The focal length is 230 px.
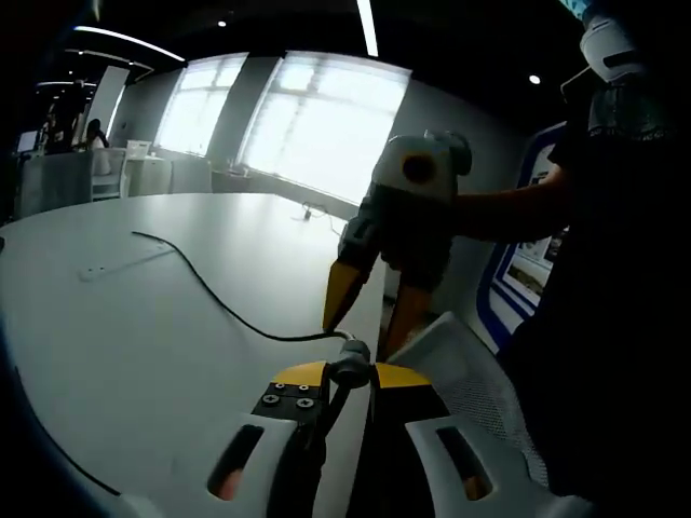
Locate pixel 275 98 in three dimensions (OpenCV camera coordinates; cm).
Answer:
(-101.5, -224.2, 244.7)

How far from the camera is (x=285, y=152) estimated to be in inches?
102.21

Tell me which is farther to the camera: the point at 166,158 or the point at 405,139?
the point at 166,158

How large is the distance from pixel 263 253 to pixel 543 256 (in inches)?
73.64

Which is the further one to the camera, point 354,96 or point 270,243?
point 354,96

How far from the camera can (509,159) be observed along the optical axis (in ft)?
6.258

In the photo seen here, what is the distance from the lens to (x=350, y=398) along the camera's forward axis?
0.311 metres

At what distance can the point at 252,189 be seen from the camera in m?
2.726

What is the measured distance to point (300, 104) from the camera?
2405 millimetres

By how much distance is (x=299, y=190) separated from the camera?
2.602m

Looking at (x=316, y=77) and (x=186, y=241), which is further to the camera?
(x=316, y=77)

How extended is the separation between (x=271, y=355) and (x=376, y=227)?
0.281 m

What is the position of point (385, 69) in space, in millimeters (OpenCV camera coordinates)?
(448, -2372, 2061)

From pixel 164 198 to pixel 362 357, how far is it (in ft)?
4.077

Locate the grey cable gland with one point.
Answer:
[348,362]

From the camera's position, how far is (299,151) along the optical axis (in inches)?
100.67

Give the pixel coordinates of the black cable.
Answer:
(216, 298)

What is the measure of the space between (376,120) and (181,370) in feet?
9.122

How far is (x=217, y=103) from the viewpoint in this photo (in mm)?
2590
